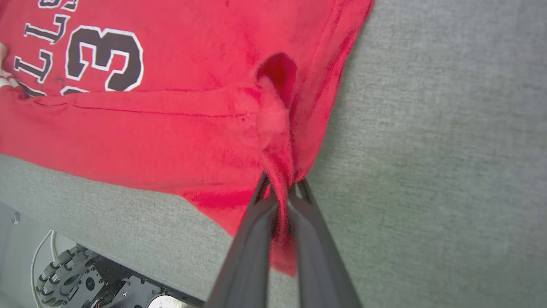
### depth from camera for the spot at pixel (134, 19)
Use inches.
6.2 inches.

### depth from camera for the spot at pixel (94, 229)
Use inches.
7.1 inches.

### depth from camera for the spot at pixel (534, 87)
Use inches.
3.8 inches.

